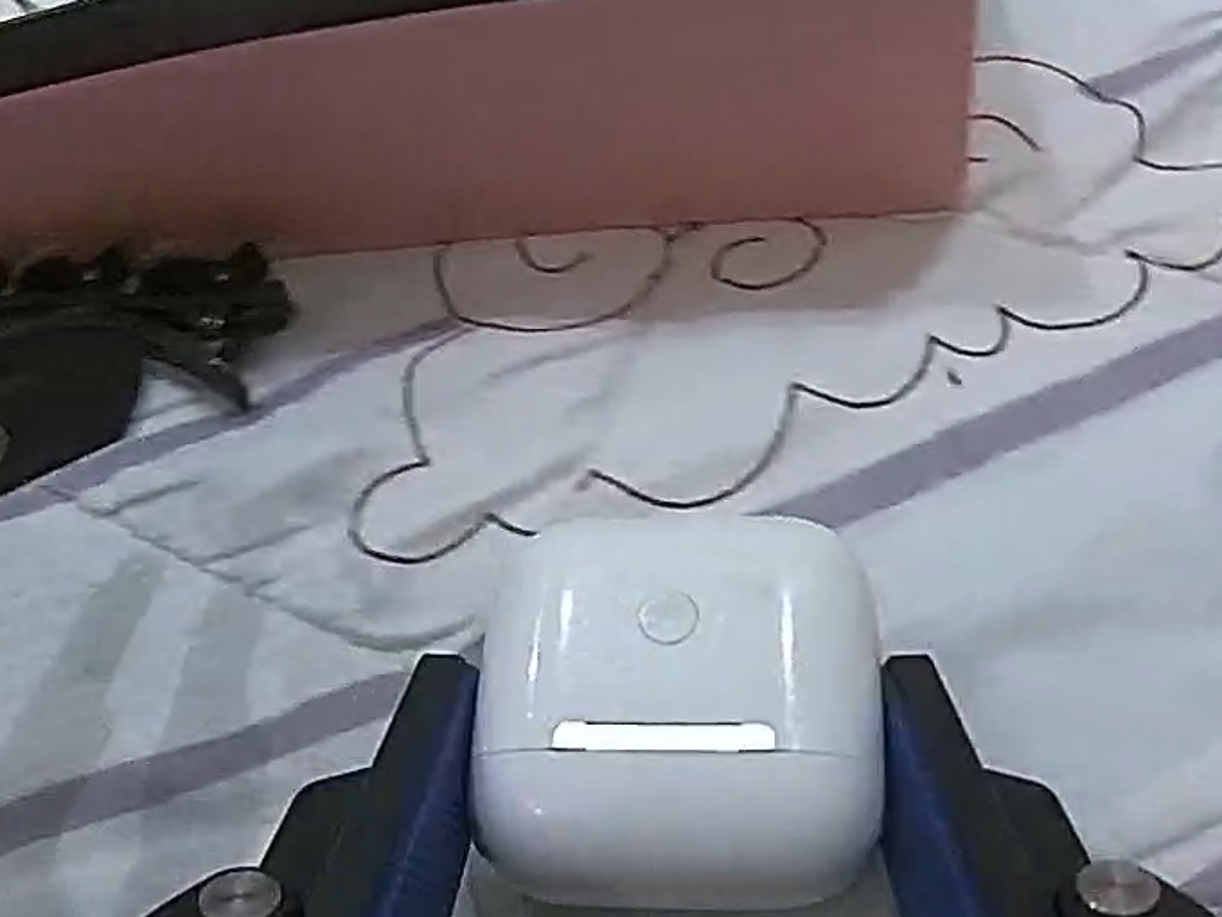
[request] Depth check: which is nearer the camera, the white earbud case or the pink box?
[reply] white earbud case
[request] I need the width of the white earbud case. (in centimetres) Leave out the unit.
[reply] 4.0
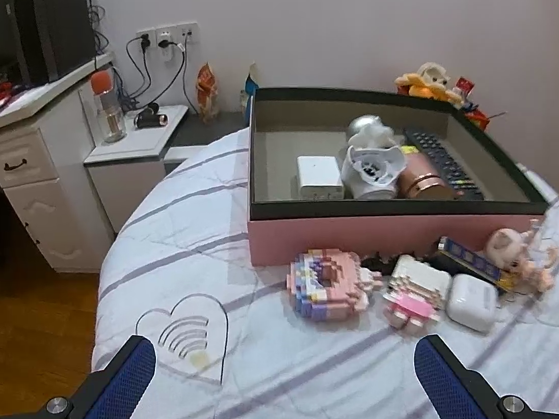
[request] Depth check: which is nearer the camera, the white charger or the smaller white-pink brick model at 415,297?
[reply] smaller white-pink brick model
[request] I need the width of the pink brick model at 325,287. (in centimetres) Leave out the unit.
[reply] 5.7
